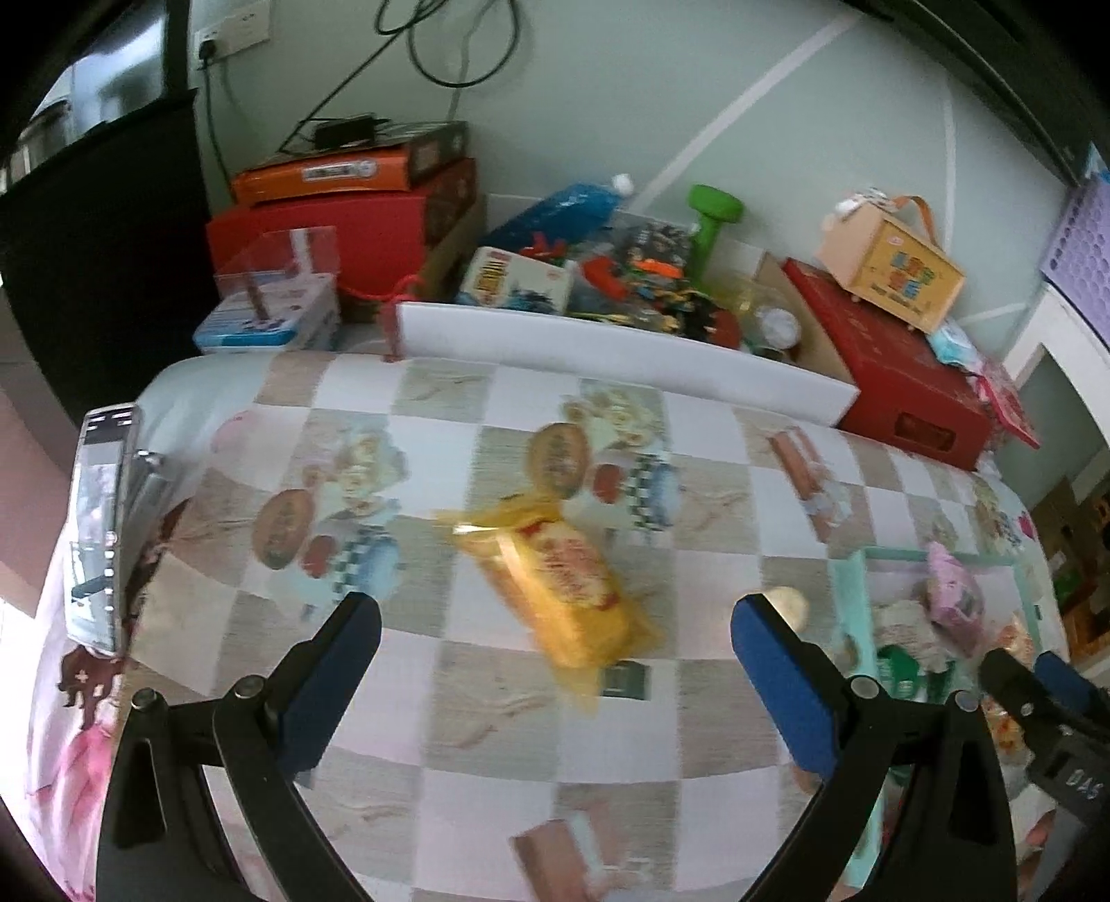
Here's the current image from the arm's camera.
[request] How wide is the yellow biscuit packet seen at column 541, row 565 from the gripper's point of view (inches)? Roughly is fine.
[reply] 2
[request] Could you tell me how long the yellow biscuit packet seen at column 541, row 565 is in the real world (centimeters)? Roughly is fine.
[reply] 9
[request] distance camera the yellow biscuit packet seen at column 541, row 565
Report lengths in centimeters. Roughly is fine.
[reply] 17
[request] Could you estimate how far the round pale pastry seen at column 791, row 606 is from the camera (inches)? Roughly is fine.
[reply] 7
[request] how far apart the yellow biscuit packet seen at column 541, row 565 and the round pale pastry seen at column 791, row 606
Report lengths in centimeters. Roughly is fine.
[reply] 13
